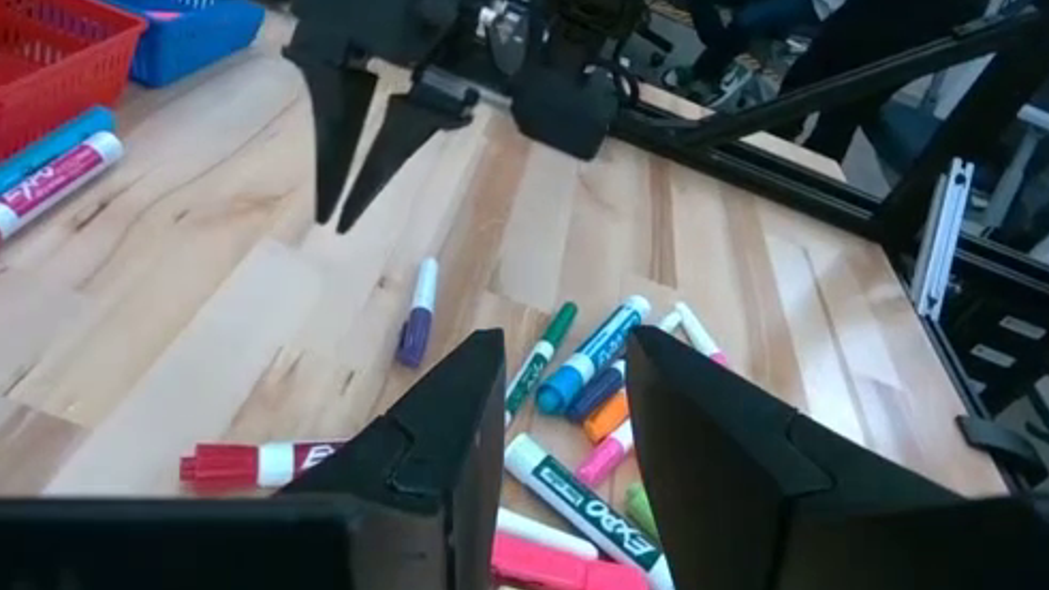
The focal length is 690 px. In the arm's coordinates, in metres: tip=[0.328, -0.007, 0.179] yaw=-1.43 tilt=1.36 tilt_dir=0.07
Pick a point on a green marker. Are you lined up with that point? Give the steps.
Green marker: at (526, 381)
Spot straight below the gripper: below the picture
Error right in the picture ≈ 0.051 m
Error up in the picture ≈ 0.185 m
Picture right, in the arm's axes = (cos(yaw), sin(yaw)) = (cos(-1.43), sin(-1.43)) = (0.140, -0.990)
Picture up, in the arm's axes = (-sin(yaw), cos(yaw)) = (0.990, 0.140)
Move = error right × picture right + error up × picture up = 0.051 × (0.140, -0.990) + 0.185 × (0.990, 0.140) = (0.190, -0.025) m
Goal = tip + move = (0.328, -0.007) + (0.190, -0.025) = (0.518, -0.032) m
Distance to move = √(0.190² + (-0.025)²) = 0.192 m
Lined up (within 0.02 m)? 0.192 ≥ 0.02, so no
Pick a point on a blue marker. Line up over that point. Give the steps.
Blue marker: at (597, 351)
Spot straight below the gripper: below the picture
Error right in the picture ≈ 0.091 m
Error up in the picture ≈ 0.214 m
Picture right, in the arm's axes = (cos(yaw), sin(yaw)) = (cos(-1.43), sin(-1.43)) = (0.140, -0.990)
Picture up, in the arm's axes = (-sin(yaw), cos(yaw)) = (0.990, 0.140)
Move = error right × picture right + error up × picture up = 0.091 × (0.140, -0.990) + 0.214 × (0.990, 0.140) = (0.225, -0.060) m
Goal = tip + move = (0.328, -0.007) + (0.225, -0.060) = (0.553, -0.067) m
Distance to move = √(0.225² + (-0.060)²) = 0.233 m
Lined up already (within 0.02 m)? 0.233 ≥ 0.02, so no
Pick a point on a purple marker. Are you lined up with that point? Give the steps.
Purple marker: at (415, 328)
Spot straight below the gripper: below the picture
Error right in the picture ≈ -0.012 m
Error up in the picture ≈ 0.203 m
Picture right, in the arm's axes = (cos(yaw), sin(yaw)) = (cos(-1.43), sin(-1.43)) = (0.140, -0.990)
Picture up, in the arm's axes = (-sin(yaw), cos(yaw)) = (0.990, 0.140)
Move = error right × picture right + error up × picture up = -0.012 × (0.140, -0.990) + 0.203 × (0.990, 0.140) = (0.199, 0.040) m
Goal = tip + move = (0.328, -0.007) + (0.199, 0.040) = (0.527, 0.033) m
Distance to move = √(0.199² + 0.040²) = 0.203 m
Lined up (within 0.02 m)? 0.203 ≥ 0.02, so no
